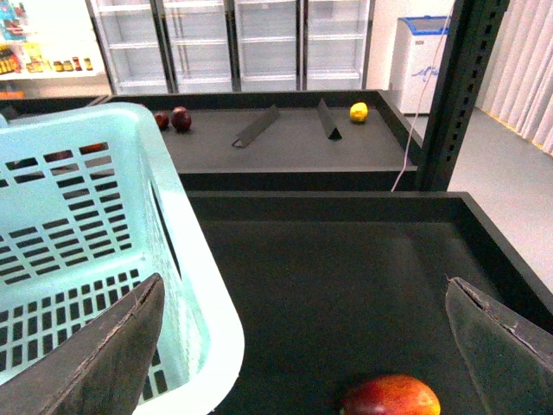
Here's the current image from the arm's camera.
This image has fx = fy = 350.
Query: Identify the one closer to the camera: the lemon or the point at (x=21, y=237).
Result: the point at (x=21, y=237)
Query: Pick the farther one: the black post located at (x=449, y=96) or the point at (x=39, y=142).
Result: the black post located at (x=449, y=96)
